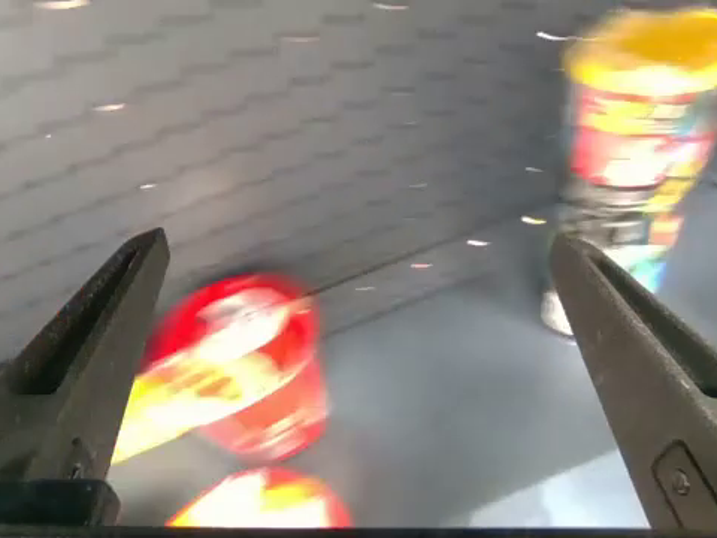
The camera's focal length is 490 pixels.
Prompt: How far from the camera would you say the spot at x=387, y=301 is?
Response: roughly 41.0 centimeters

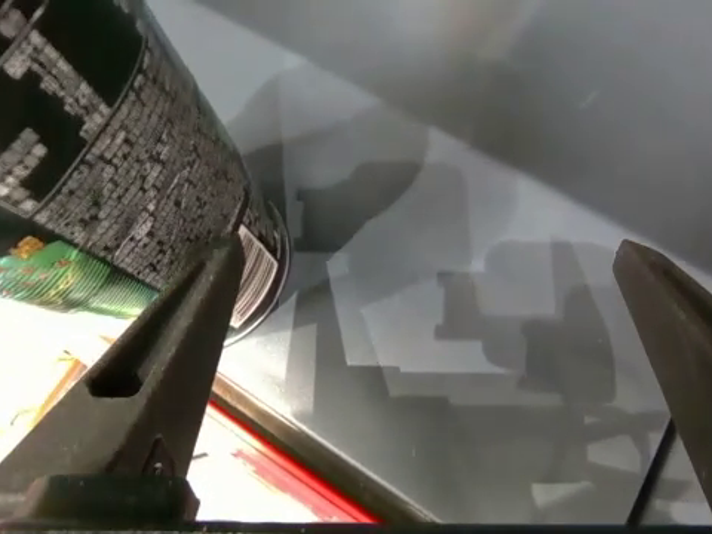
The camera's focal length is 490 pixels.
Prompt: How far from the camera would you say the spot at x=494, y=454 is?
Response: roughly 15.3 centimeters

